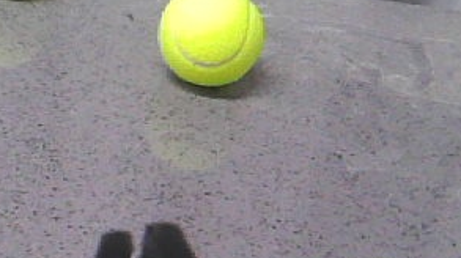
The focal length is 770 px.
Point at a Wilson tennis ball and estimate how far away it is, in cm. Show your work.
Location: (210, 25)
Edges: (159, 34), (263, 34)
Size in the image = 263 − 159 = 104 px
Physical size ≈ 6.5 cm
Depth = focal length × physical size ÷ size in the image = 770 × 6.5 ÷ 104 = 48.1 cm
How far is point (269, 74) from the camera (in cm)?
53.0
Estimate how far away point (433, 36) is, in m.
0.634
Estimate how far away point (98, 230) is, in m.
0.361
